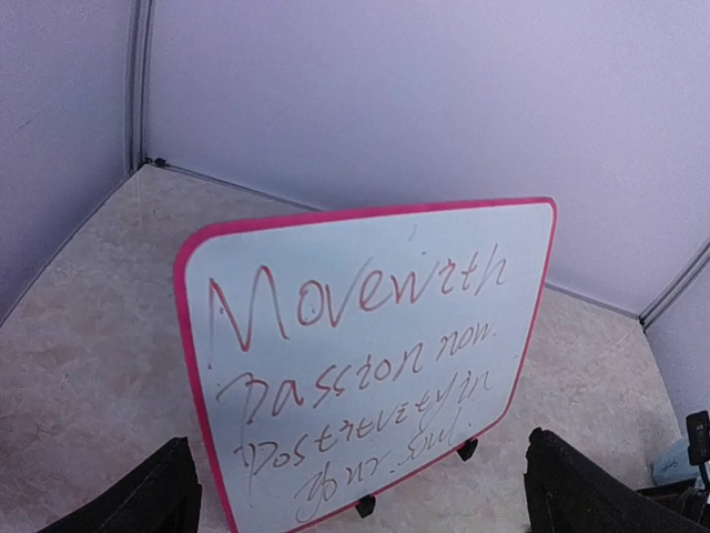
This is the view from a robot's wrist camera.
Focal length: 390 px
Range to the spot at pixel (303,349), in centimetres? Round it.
approximately 23 centimetres
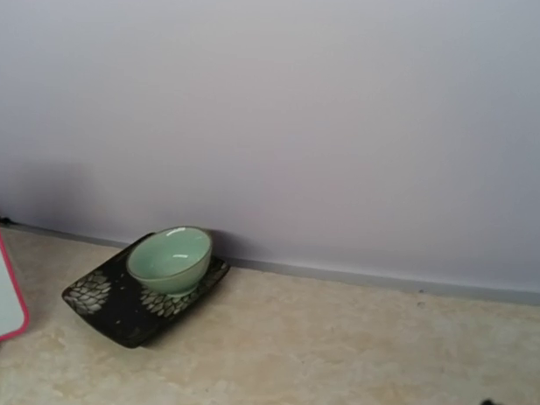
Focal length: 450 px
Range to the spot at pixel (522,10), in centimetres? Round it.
approximately 39 centimetres
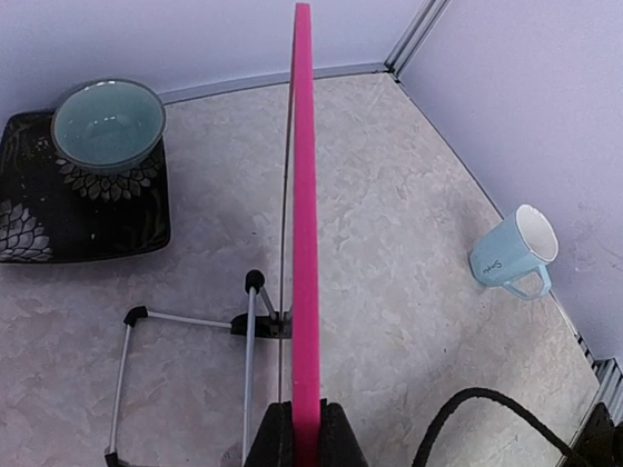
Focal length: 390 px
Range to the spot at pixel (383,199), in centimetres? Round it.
approximately 53 centimetres
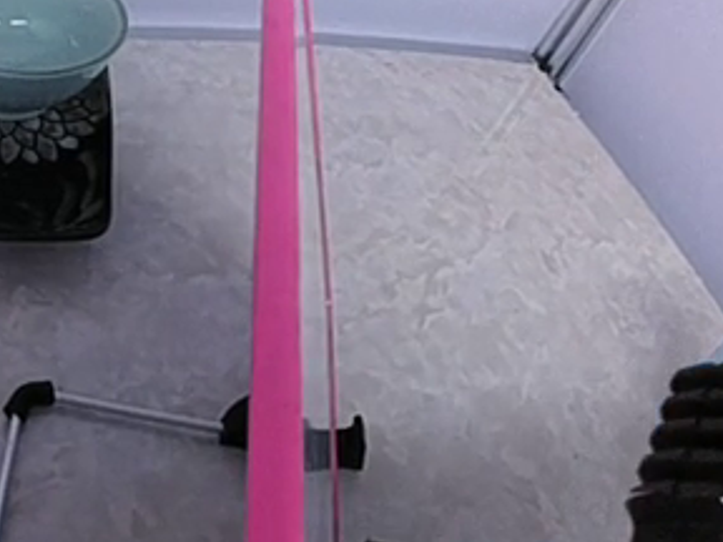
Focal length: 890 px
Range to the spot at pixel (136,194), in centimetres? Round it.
approximately 50 centimetres
